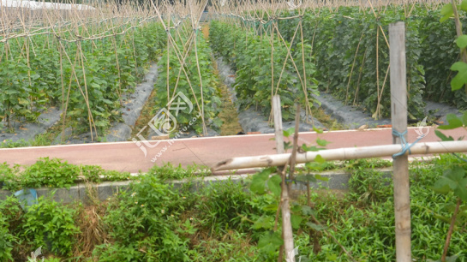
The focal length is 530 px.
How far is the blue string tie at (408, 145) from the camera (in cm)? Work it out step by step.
Edges: (392, 131), (428, 131)
True size ≈ 15.6 cm
Size in the image = 428 − 392 = 36 px
Depth = focal length × true size ÷ size in the image = 530 × 15.6 ÷ 36 = 229.7 cm
